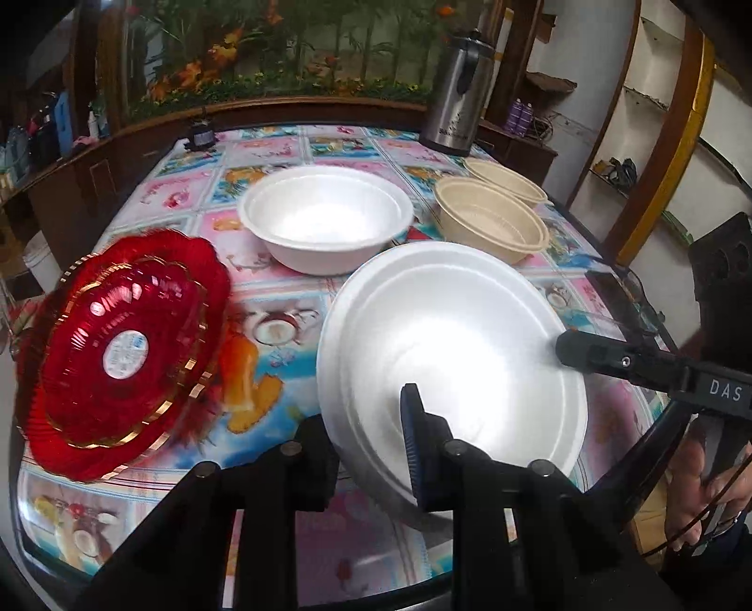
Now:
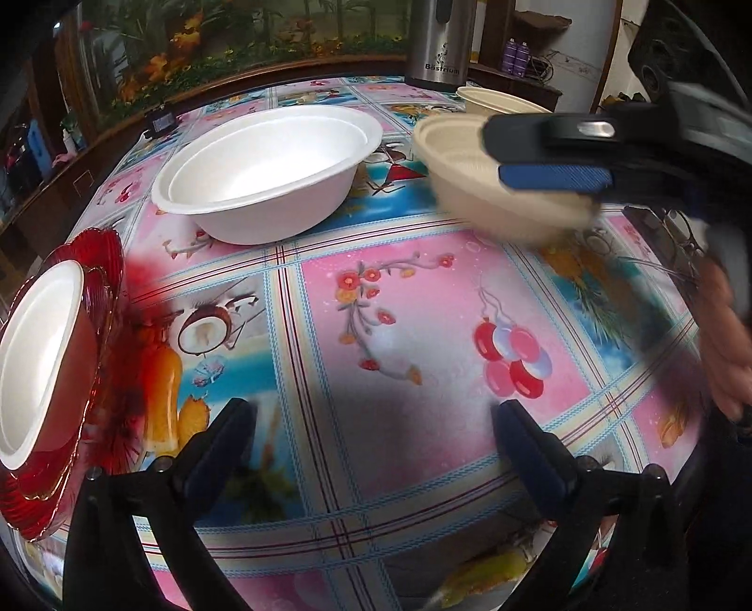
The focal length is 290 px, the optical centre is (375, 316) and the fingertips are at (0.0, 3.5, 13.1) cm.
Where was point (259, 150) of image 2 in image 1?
[312, 198]
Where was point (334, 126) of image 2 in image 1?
[375, 193]
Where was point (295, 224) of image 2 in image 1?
[344, 266]
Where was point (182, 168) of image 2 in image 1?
[255, 199]
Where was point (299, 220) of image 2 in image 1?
[347, 264]
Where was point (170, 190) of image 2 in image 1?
[251, 217]
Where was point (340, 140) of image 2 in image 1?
[379, 208]
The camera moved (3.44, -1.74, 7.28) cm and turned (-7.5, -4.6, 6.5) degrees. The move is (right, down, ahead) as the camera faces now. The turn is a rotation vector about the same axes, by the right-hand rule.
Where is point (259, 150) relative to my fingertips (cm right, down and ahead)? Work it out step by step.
Match in image 1: (312, 198)
Lens distortion: too large to triangulate
Depth by eye ≈ 19.1 cm
Right of the camera ≈ -9.3 cm
Down from the camera ≈ -13.4 cm
Offset = (right, down, depth) - fingertips = (-9.3, -13.4, 19.1) - (0.0, 3.5, 13.1) = (-9.3, -16.9, 6.0) cm
Is that point where the fingertips would close? no
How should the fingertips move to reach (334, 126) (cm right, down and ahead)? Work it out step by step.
Match in image 1: (375, 193)
Lens distortion: too large to triangulate
Depth by eye ≈ 17.9 cm
Right of the camera ≈ -3.0 cm
Down from the camera ≈ -14.1 cm
Offset = (right, down, depth) - fingertips = (-3.0, -14.1, 17.9) - (0.0, 3.5, 13.1) = (-3.0, -17.6, 4.8) cm
Is that point where the fingertips would close? no
